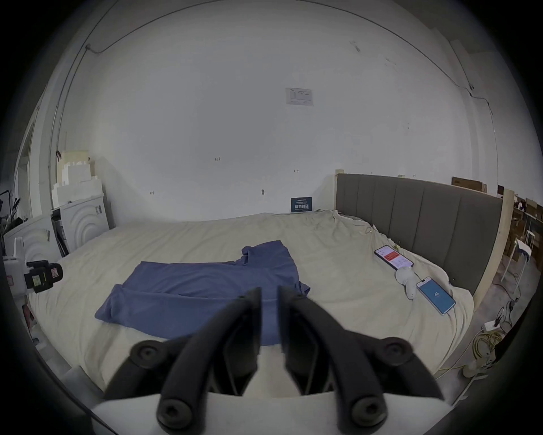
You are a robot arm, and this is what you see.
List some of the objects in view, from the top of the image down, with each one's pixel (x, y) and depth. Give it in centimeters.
dark blue sign: [300, 204], 130.0 cm
smartphone: [391, 256], 49.5 cm
blue folded shirt: [169, 301], 35.6 cm

